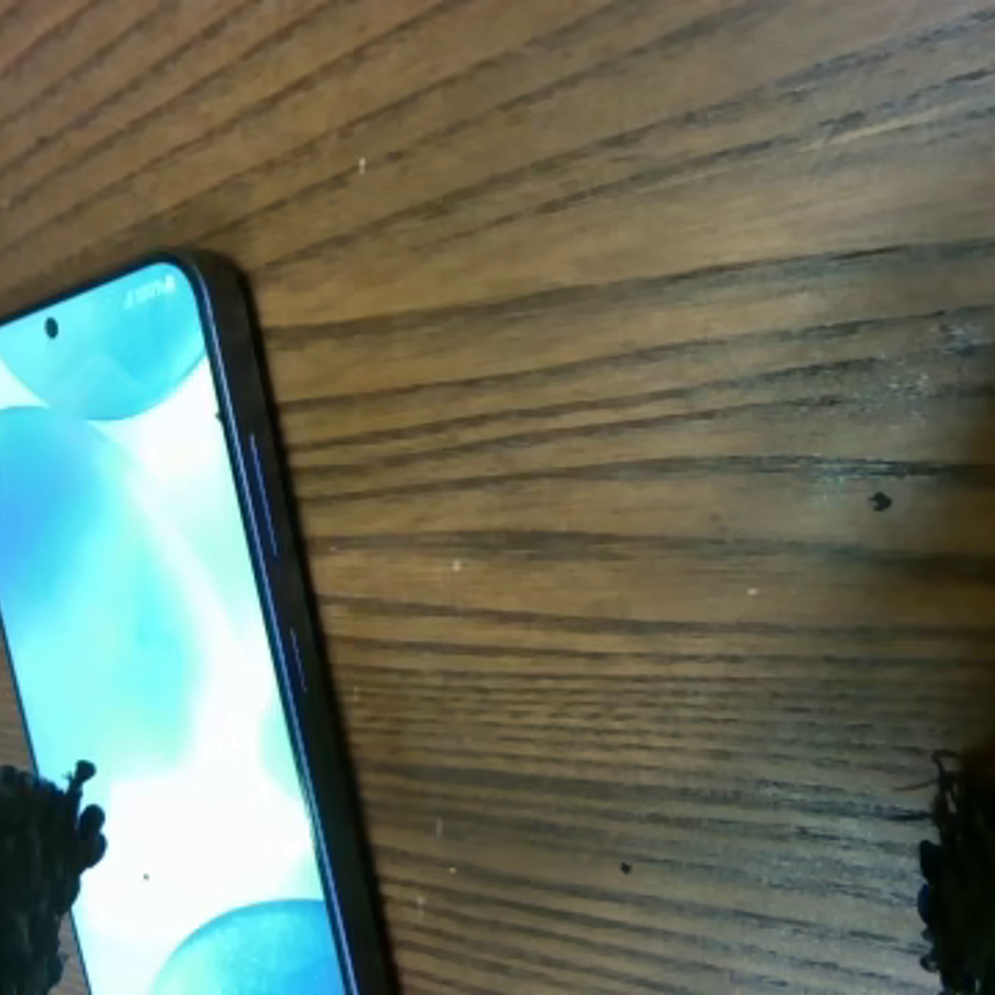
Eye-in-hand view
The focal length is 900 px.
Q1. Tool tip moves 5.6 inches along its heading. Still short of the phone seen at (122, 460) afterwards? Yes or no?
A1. no

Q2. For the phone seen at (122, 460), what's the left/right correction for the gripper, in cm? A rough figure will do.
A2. left 6 centimetres

